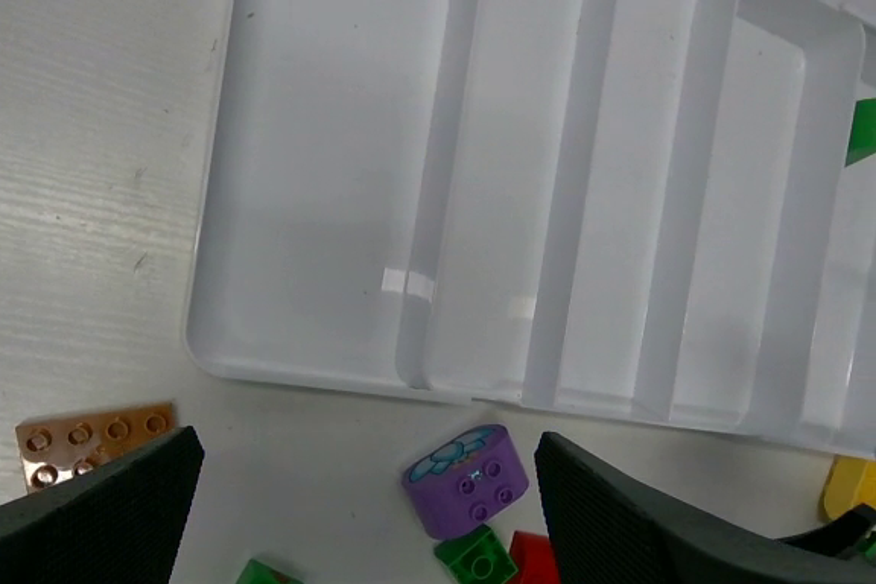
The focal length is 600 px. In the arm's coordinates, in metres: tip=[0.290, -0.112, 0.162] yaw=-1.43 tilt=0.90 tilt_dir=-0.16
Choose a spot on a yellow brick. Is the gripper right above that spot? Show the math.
Yellow brick: at (849, 488)
Spot straight below the gripper: (270, 392)
Offset right in the image ≈ 0.412 m
Offset up in the image ≈ -0.076 m
Image right, in the arm's axes = (cos(yaw), sin(yaw)) = (cos(-1.43), sin(-1.43)) = (0.140, -0.990)
Image up, in the arm's axes = (-sin(yaw), cos(yaw)) = (0.990, 0.140)
Move = offset right * image right + offset up * image up = 0.412 * (0.140, -0.990) + (-0.076) * (0.990, 0.140) = (-0.018, -0.419) m
Goal = tip + move = (0.290, -0.112) + (-0.018, -0.419) = (0.272, -0.531) m
Length of the move = sqrt((-0.018)^2 + (-0.419)^2) = 0.419 m
Lined up (within 0.02 m)? 0.419 >= 0.02, so no
